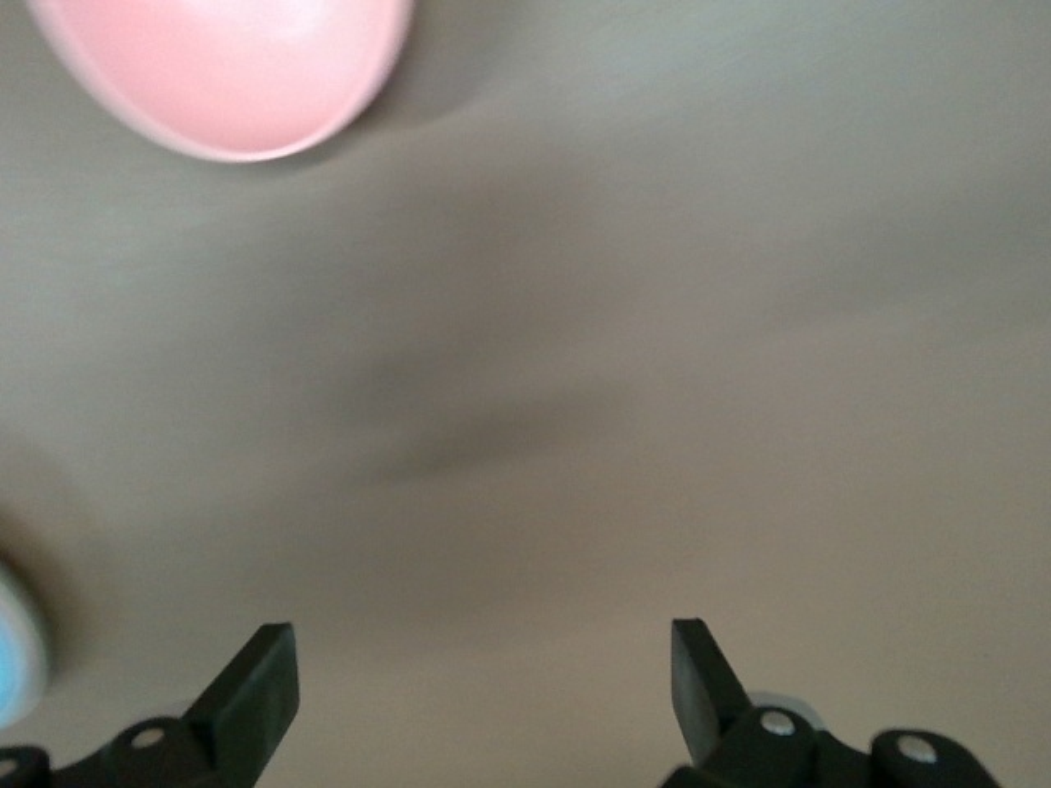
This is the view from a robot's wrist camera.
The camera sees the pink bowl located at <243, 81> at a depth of 27.1cm.
